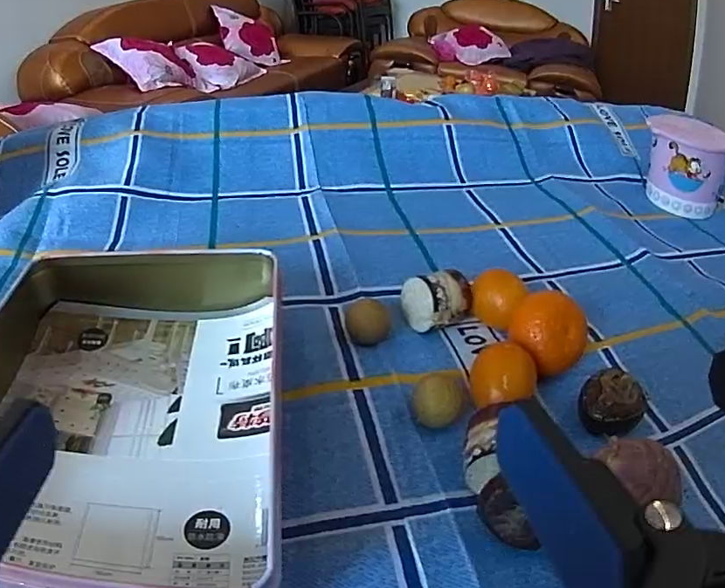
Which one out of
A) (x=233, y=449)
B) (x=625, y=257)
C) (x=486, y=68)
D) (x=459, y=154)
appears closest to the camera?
(x=233, y=449)

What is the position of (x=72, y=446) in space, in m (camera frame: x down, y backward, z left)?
(0.076, -0.221, 0.135)

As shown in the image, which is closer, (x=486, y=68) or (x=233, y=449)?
(x=233, y=449)

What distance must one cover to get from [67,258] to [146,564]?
0.629 feet

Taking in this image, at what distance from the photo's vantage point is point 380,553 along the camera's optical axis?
0.20 metres

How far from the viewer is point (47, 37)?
2118 mm

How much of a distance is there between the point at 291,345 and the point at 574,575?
0.775 ft

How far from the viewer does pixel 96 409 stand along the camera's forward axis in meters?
0.24

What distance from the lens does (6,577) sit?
12.4 centimetres

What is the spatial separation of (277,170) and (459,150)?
0.18 metres

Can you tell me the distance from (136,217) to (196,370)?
0.20 metres

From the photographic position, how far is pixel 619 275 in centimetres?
37.5

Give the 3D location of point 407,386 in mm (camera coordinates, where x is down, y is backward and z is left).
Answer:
(48, -275, -24)

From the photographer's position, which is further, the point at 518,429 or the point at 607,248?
the point at 607,248

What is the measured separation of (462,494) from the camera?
0.724ft

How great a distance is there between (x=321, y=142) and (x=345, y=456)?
34.4 centimetres

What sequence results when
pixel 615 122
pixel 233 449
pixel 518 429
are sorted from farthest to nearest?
pixel 615 122 → pixel 233 449 → pixel 518 429

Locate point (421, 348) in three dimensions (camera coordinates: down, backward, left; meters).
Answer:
(0.031, -0.304, -0.034)

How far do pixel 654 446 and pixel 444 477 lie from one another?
0.09 meters

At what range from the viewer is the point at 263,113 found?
0.50 metres

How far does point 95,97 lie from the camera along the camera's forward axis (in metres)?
1.93

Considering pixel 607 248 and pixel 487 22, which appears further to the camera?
pixel 487 22

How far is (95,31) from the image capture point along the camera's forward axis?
2.14m
